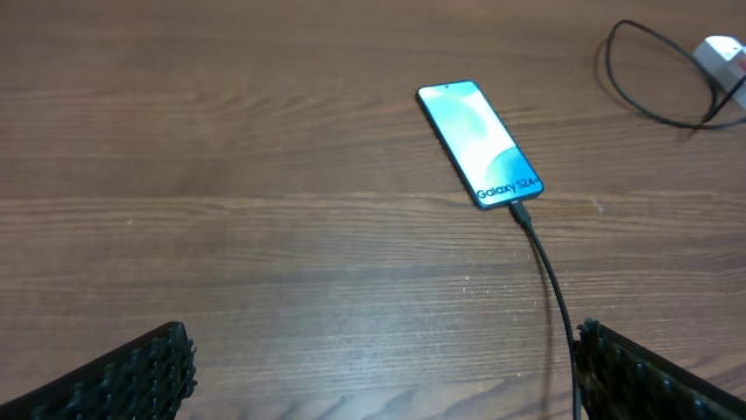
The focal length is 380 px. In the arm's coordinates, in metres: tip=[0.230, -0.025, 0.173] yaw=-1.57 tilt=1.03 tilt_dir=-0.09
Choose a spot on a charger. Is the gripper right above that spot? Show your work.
Charger: pixel (548, 274)
Going straight down, the gripper lands at: (326, 408)
Gap right in the image ≈ 0.183 m
Gap up in the image ≈ 0.107 m
Image right, in the arm's axes = (cos(yaw), sin(yaw)) = (cos(-1.57), sin(-1.57)) = (0.001, -1.000)
Image up, in the arm's axes = (-sin(yaw), cos(yaw)) = (1.000, 0.001)
Move = gap right × image right + gap up × image up = 0.183 × (0.001, -1.000) + 0.107 × (1.000, 0.001) = (0.107, -0.183) m
New position = tip + move = (0.230, -0.025) + (0.107, -0.183) = (0.337, -0.208) m
Distance to move = √(0.107² + (-0.183)²) = 0.212 m
Lined up (within 0.02 m)? 0.212 ≥ 0.02, so no
